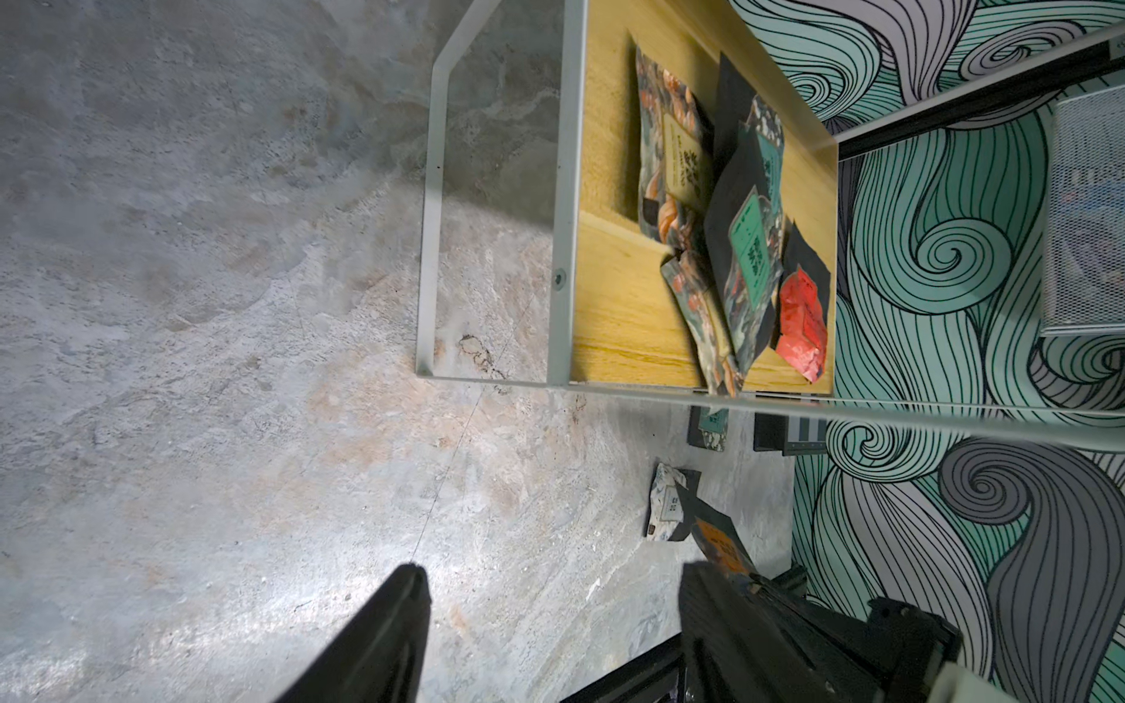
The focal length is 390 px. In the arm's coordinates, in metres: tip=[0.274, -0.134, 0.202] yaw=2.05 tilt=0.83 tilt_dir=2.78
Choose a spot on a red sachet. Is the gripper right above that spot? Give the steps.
Red sachet: pixel (803, 345)
Where the gripper would land: (357, 458)
Gap right in the picture: about 0.224 m
Gap up in the picture: about 0.065 m
Picture right, in the arm's axes = (cos(yaw), sin(yaw)) = (cos(2.05), sin(2.05)) = (-0.461, 0.887)
Picture up, in the arm's axes = (-sin(yaw), cos(yaw)) = (-0.887, -0.461)
Move = gap right * picture right + gap up * picture up = 0.224 * (-0.461, 0.887) + 0.065 * (-0.887, -0.461) = (-0.161, 0.169) m
Goal = tip + move = (0.274, -0.134) + (-0.161, 0.169) = (0.113, 0.035) m
Length of the move = sqrt((-0.161)^2 + 0.169^2) = 0.233 m
Lined up (within 0.02 m)? 0.233 >= 0.02, so no
